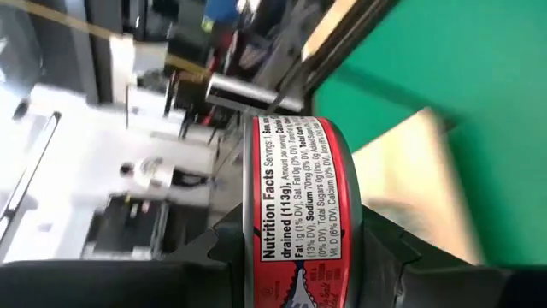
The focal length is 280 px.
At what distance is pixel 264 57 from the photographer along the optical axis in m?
2.806

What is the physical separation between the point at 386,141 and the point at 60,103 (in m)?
4.519

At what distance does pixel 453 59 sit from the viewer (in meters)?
0.302

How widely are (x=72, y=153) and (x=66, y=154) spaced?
0.207 ft

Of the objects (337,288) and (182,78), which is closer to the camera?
(337,288)

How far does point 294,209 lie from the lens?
8.2 cm

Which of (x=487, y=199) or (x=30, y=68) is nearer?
(x=487, y=199)

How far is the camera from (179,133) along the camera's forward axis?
4051 mm

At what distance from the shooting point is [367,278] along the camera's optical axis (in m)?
0.077

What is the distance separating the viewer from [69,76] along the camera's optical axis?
3394mm

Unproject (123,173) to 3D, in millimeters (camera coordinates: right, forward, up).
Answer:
(-2037, 3684, -226)

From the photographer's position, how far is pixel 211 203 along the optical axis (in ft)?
13.253

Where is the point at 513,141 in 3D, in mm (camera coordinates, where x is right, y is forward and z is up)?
(204, 234, 13)

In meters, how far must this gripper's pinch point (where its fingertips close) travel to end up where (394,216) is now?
0.163

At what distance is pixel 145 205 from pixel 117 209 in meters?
0.274

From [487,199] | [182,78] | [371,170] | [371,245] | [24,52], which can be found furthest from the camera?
[24,52]

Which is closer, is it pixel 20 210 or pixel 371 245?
pixel 371 245

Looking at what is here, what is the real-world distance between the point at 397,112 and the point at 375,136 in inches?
1.79

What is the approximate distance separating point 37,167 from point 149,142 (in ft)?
4.291

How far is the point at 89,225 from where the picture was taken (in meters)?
3.359

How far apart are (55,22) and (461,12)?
3783 mm

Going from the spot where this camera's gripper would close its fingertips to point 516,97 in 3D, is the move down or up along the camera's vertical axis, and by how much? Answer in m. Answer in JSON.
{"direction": "up", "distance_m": 0.070}

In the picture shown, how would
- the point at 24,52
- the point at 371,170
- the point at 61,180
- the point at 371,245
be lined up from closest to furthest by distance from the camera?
the point at 371,245, the point at 371,170, the point at 24,52, the point at 61,180

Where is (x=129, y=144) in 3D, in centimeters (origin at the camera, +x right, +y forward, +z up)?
(-204.6, 385.3, 17.0)

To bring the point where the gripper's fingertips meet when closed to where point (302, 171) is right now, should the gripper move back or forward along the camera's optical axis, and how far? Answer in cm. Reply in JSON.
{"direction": "back", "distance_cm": 2.1}

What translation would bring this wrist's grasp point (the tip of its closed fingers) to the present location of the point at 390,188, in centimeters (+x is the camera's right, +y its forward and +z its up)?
(11.1, 18.2, -1.5)

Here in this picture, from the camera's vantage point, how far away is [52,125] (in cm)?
346.0
